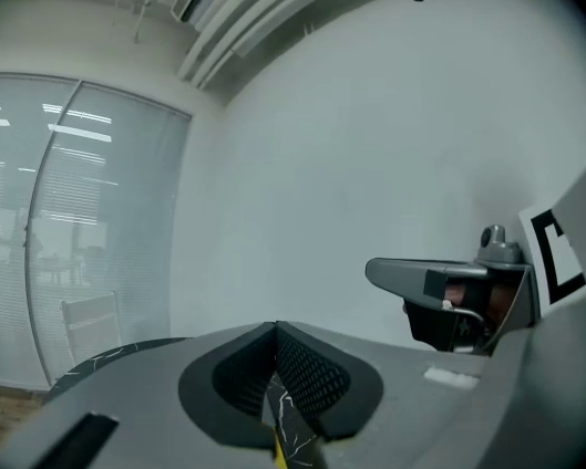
is the surface at <413, 180> nearer to camera compared to the surface at <253, 241>
(yes/no)
Answer: yes
Which sits closer to the camera, the surface at <295, 333> or the surface at <424, 189>, in this frame?
Answer: the surface at <295, 333>
Can you tell me whether the surface at <308, 186> or the surface at <345, 300> is closer to the camera?
Answer: the surface at <345, 300>
From where this photo was taken, how far away is the surface at <419, 134>?
Answer: 41.9cm
Distance, the surface at <413, 180> to the surface at <424, 189>?
Answer: 4.2cm
